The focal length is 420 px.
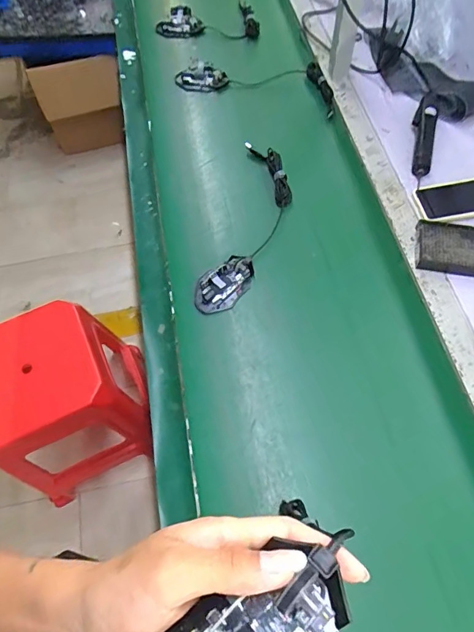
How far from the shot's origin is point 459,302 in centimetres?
66.7

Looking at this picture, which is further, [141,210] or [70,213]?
[70,213]

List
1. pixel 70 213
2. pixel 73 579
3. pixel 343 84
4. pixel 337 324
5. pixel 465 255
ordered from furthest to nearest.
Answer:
pixel 70 213, pixel 343 84, pixel 465 255, pixel 337 324, pixel 73 579

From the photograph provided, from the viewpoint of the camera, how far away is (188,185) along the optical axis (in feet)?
2.657

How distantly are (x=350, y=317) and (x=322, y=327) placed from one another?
44mm

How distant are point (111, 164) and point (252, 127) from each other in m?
1.087

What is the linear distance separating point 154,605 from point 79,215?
1.641 m

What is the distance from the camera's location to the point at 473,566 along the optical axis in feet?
1.596

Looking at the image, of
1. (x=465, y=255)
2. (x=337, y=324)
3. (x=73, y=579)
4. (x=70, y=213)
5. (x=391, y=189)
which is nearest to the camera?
(x=73, y=579)

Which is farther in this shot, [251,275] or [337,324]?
[251,275]

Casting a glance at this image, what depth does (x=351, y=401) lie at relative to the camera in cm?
57.4

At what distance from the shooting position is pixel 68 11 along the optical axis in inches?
61.55

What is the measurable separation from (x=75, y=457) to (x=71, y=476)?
0.050 m

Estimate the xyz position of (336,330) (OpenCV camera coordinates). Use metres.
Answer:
(0.148, 0.021, 0.628)

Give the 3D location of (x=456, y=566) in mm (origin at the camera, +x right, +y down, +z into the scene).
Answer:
(254, 290, 489)

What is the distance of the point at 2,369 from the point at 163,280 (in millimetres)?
479

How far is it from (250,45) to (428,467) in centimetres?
97.4

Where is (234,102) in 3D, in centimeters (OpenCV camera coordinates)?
(-0.4, -44.7, 88.6)

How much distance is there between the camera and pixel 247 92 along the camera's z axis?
35.28 inches

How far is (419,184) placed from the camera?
2.535ft

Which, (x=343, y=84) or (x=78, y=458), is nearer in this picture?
(x=343, y=84)

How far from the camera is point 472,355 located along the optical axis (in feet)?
2.064

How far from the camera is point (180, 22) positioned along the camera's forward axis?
1.005 metres
